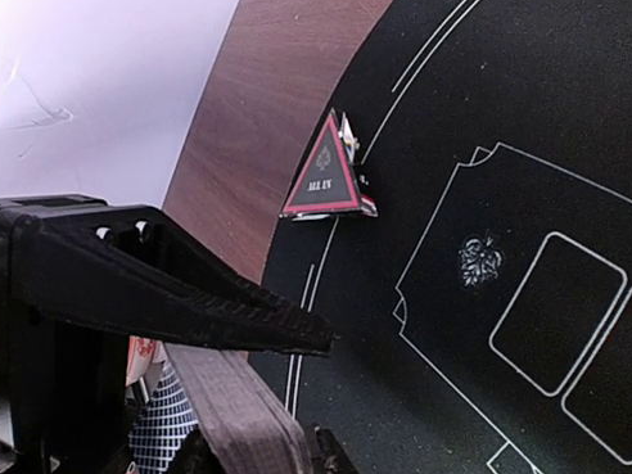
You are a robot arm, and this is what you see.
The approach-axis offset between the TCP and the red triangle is 158 mm.
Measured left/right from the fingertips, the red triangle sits 20 mm to the right.
